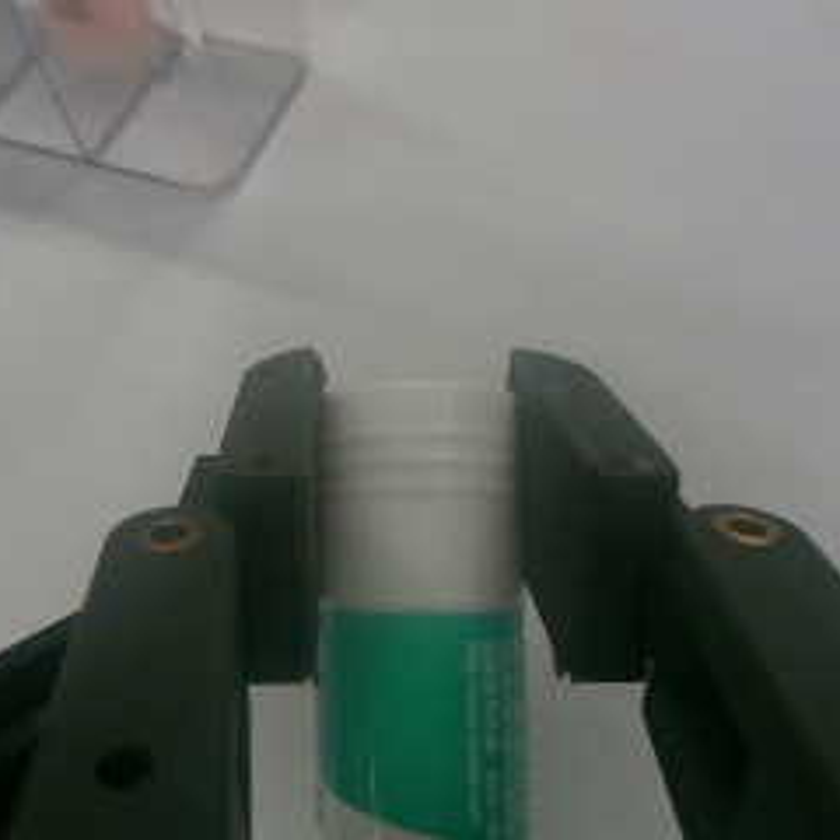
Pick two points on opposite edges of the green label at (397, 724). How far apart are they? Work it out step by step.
Real span ≈ 2.4 cm
Endpoints: (320, 724), (523, 724)
Apparent span = 523 - 320 = 203 px
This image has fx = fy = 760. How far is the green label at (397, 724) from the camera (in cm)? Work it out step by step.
Distance = focal length * real span / apparent span = 760 * 2.4 / 203 = 9.0 cm
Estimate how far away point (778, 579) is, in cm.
6.6
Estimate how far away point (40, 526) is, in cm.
16.0
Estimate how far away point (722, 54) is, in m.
0.214
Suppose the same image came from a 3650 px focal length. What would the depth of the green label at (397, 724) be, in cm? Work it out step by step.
Distance = focal length * real span / apparent span = 3650 * 2.4 / 203 = 43.2 cm
